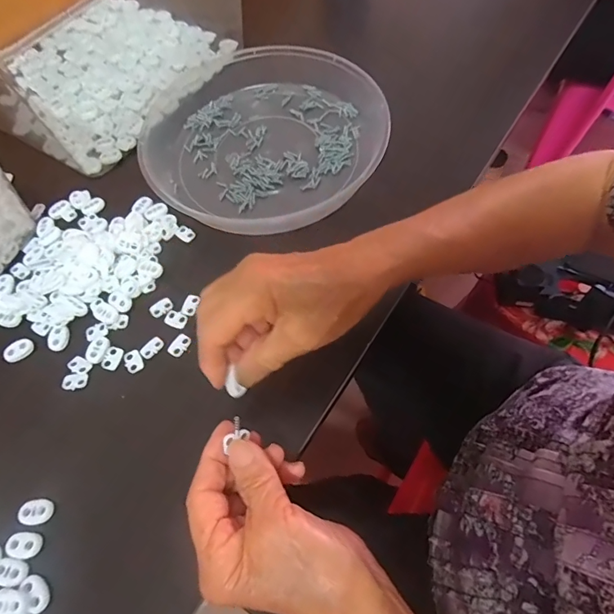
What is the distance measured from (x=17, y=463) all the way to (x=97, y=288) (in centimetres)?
14.8

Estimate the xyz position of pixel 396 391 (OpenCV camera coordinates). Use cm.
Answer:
(12.2, 11.5, 58.9)

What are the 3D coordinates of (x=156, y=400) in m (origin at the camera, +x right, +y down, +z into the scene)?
(-0.149, 0.092, 0.432)

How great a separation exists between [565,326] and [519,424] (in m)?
0.371

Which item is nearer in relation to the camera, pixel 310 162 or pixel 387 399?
pixel 310 162

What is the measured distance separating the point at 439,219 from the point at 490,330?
1.000 feet

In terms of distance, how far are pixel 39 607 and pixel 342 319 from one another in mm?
258

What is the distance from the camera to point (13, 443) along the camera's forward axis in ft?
1.121

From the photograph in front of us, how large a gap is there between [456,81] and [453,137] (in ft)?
0.465

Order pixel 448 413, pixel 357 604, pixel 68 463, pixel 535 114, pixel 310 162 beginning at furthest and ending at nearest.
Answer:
pixel 535 114 → pixel 448 413 → pixel 310 162 → pixel 68 463 → pixel 357 604

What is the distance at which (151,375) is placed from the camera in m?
0.434

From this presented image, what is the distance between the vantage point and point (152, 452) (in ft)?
1.358

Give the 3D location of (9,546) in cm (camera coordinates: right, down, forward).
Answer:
(-19.4, 15.6, 28.5)

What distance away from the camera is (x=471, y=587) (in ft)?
1.053

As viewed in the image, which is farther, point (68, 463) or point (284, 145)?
point (284, 145)

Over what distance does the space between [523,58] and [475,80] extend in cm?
9.9

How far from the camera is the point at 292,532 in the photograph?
0.218 meters

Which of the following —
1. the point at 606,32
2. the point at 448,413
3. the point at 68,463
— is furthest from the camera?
the point at 606,32

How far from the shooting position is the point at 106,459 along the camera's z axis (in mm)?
386

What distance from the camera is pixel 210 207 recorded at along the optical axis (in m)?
0.419

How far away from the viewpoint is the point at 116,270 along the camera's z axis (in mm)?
382

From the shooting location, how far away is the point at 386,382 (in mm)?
591

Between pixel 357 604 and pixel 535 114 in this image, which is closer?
pixel 357 604
